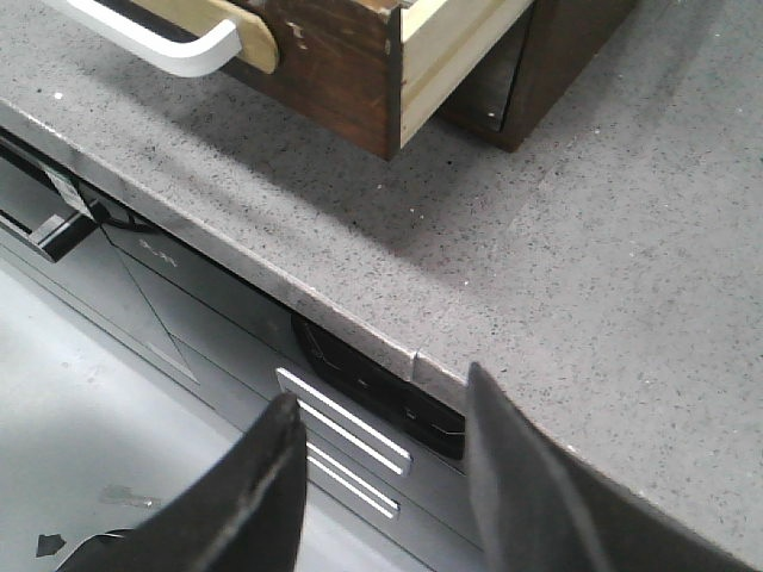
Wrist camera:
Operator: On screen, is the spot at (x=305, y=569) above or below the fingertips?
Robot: Below
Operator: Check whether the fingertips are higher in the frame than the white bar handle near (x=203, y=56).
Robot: No
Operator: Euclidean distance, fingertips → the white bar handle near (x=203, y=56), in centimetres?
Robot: Around 19.7cm
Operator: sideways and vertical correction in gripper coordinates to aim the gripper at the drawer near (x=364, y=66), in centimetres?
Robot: Left 1.0cm, up 6.5cm
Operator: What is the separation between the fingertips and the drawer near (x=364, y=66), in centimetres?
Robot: Around 16.6cm
